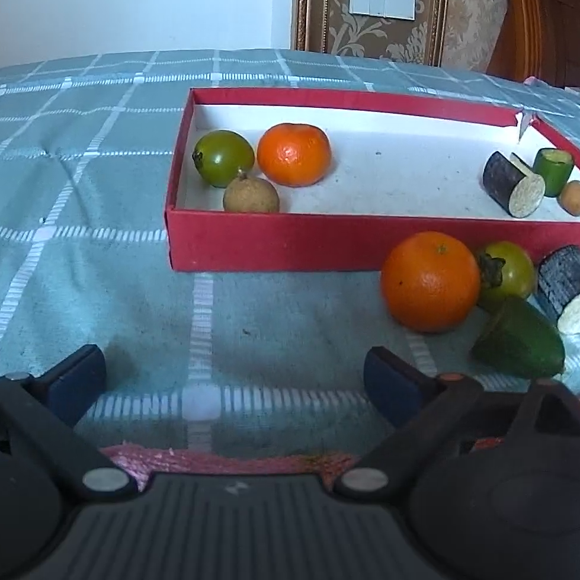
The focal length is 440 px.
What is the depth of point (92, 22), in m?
0.762
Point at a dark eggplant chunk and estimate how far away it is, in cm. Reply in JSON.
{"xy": [512, 174], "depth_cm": 23.9}
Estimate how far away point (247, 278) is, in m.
0.203
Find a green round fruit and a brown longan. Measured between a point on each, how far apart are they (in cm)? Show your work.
Green round fruit: pixel (223, 157), depth ≈ 24.9 cm
Brown longan: pixel (250, 193), depth ≈ 21.6 cm
Offset across the image ≈ 2.9 cm
Depth offset = 24.9 - 21.6 = 3.3 cm
Distance = √(offset across the image² + depth offset²) = √(2.9² + 3.3²) = 4.4 cm
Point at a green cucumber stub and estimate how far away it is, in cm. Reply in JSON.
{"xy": [553, 170], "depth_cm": 26.3}
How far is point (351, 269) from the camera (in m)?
0.206
